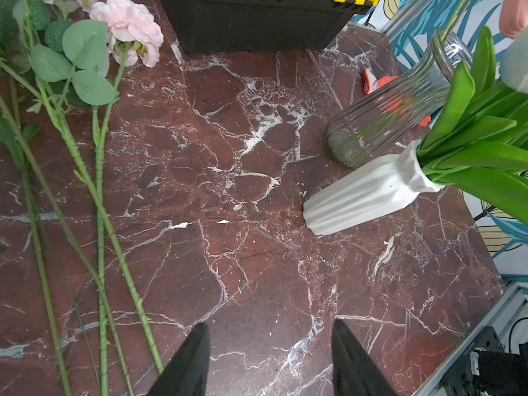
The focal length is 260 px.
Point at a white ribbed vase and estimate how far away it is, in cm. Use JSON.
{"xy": [381, 188], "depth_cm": 27.7}
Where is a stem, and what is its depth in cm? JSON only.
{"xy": [69, 237], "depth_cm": 22.8}
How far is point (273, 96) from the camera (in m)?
0.450
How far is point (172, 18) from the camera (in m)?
0.381
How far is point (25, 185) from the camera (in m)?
0.241
